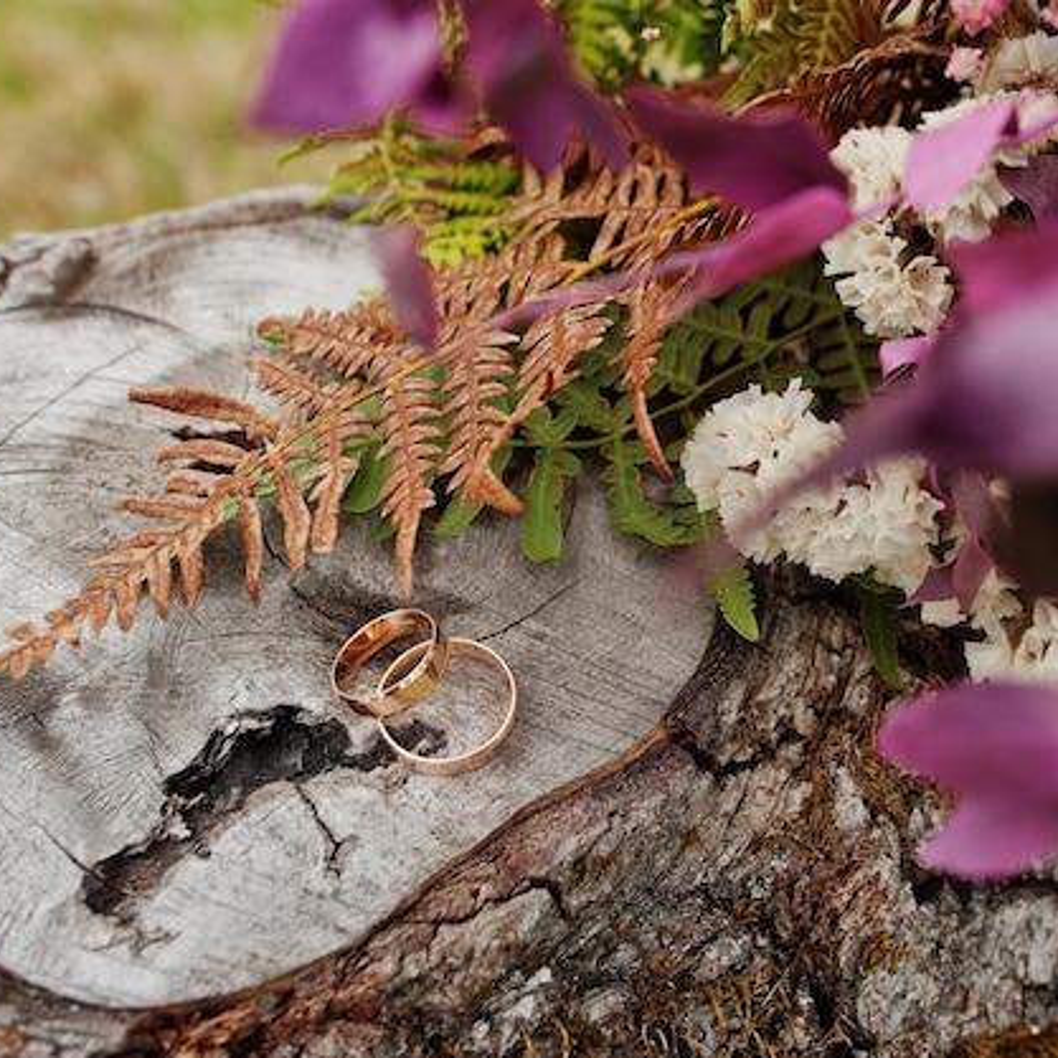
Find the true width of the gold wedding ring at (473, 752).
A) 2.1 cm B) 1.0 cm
A
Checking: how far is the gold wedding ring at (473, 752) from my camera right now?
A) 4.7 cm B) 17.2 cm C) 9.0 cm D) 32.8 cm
D
